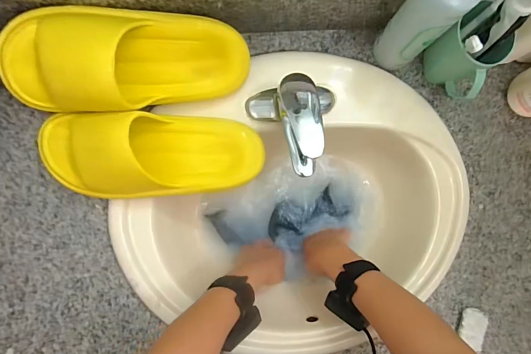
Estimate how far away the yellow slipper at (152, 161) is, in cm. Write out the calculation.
Opposite edges: (39, 155), (265, 155)
Physical span parallel to the image plane: about 28.4 cm
Span in the image = 265 - 39 = 226 px
Focal length: about 340 px
Depth = focal length * physical span / span in the image = 340 * 28.4 / 226 = 42.7 cm
